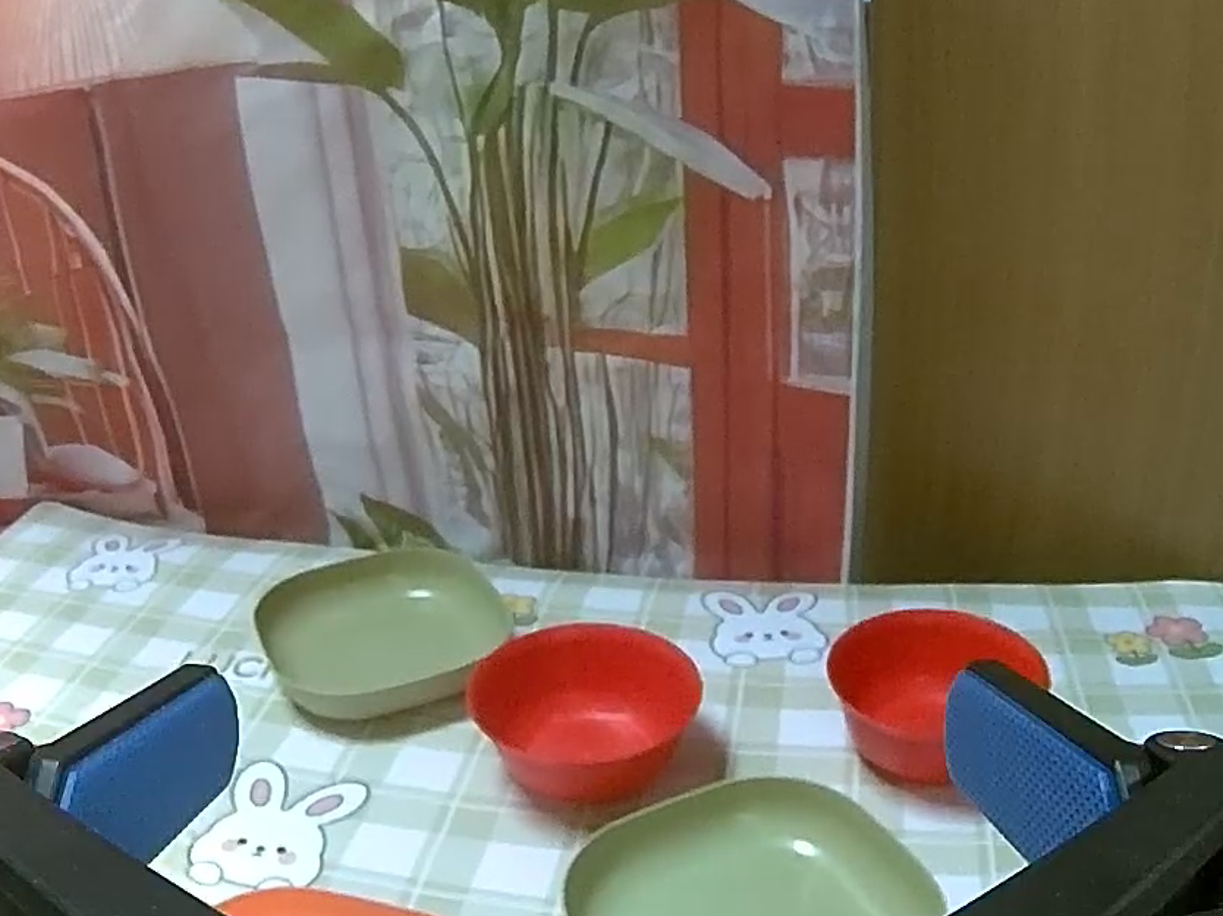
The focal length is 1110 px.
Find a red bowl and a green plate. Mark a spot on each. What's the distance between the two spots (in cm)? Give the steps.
Red bowl: pixel (587, 710), depth ≈ 59.5 cm
Green plate: pixel (367, 636), depth ≈ 67.9 cm
Difference across the image ≈ 14.1 cm
Depth difference = 67.9 − 59.5 = 8.4 cm
Straight-line distance = √(difference across the image² + depth difference²) = √(14.1² + 8.4²) = 16.4 cm
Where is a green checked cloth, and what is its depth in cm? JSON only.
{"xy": [74, 610], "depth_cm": 70.8}
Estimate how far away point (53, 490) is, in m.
0.872
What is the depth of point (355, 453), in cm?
81.1
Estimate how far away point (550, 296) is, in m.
0.721
